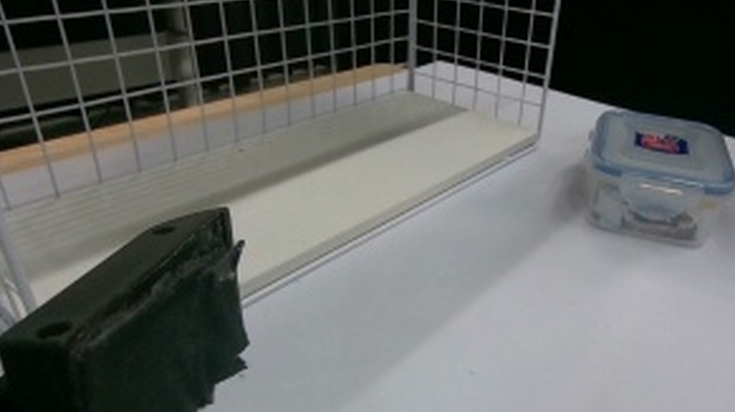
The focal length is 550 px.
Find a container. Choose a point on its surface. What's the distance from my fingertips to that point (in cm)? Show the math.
Where the fingertips would meet: pixel (493, 251), depth ~ 11.4 cm
Container: pixel (655, 175), depth ~ 34.8 cm
Forward = object depth - fingertip depth = 34.8 - 11.4 = 23.4 cm
Right of the fingertips ~ 12.3 cm
Down from the fingertips ~ -3.3 cm
Distance = sqrt(forward**2 + right**2 + down**2) = sqrt(23.4**2 + 12.3**2 + (-3.3)**2) = 26.6 cm
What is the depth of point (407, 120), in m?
0.499
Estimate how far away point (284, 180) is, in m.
0.381
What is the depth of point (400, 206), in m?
0.369
